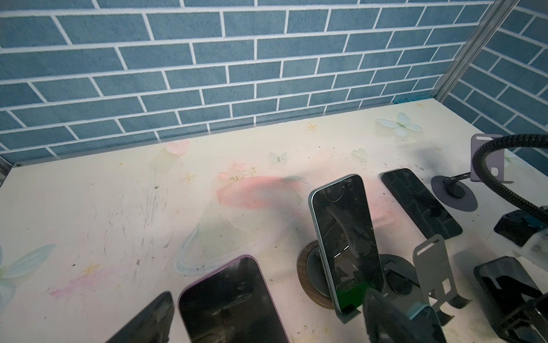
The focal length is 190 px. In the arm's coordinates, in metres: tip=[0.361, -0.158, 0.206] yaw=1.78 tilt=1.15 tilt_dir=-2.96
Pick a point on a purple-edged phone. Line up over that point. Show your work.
Purple-edged phone: at (227, 310)
Spot straight below the gripper: (258, 324)
Gap right in the picture ≈ -0.027 m
Gap up in the picture ≈ 0.009 m
Picture right, in the arm's axes = (cos(yaw), sin(yaw)) = (cos(1.78), sin(1.78)) = (-0.208, 0.978)
Picture up, in the arm's axes = (-sin(yaw), cos(yaw)) = (-0.978, -0.208)
Move = gap right × picture right + gap up × picture up = -0.027 × (-0.208, 0.978) + 0.009 × (-0.978, -0.208) = (-0.003, -0.028) m
Target = tip + move = (0.361, -0.158) + (-0.003, -0.028) = (0.358, -0.186) m
Distance to move = √((-0.003)² + (-0.028)²) = 0.028 m
Already lined up (within 0.02 m)? 0.028 ≥ 0.02, so no
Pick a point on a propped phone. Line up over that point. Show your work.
Propped phone: at (337, 201)
Spot straight below the gripper: (258, 324)
Gap right in the picture ≈ 0.086 m
Gap up in the picture ≈ 0.103 m
Picture right, in the arm's axes = (cos(yaw), sin(yaw)) = (cos(1.78), sin(1.78)) = (-0.208, 0.978)
Picture up, in the arm's axes = (-sin(yaw), cos(yaw)) = (-0.978, -0.208)
Move = gap right × picture right + gap up × picture up = 0.086 × (-0.208, 0.978) + 0.103 × (-0.978, -0.208) = (-0.119, 0.063) m
Target = tip + move = (0.361, -0.158) + (-0.119, 0.063) = (0.242, -0.095) m
Distance to move = √((-0.119)² + 0.063²) = 0.135 m
Already lined up (within 0.02 m)? 0.135 ≥ 0.02, so no
